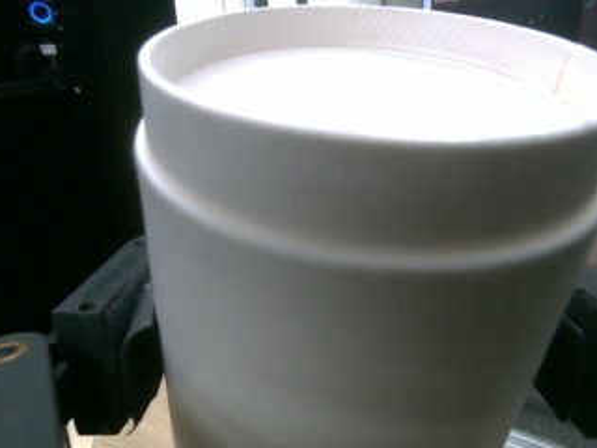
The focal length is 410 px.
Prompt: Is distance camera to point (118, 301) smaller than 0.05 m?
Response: No

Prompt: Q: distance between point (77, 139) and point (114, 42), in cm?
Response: 18.7 cm

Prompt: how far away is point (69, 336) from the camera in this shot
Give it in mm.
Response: 63 mm

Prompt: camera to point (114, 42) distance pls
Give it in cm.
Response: 68.1 cm

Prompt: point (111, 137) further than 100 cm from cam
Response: No

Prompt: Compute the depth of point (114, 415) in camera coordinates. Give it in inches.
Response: 2.7 in

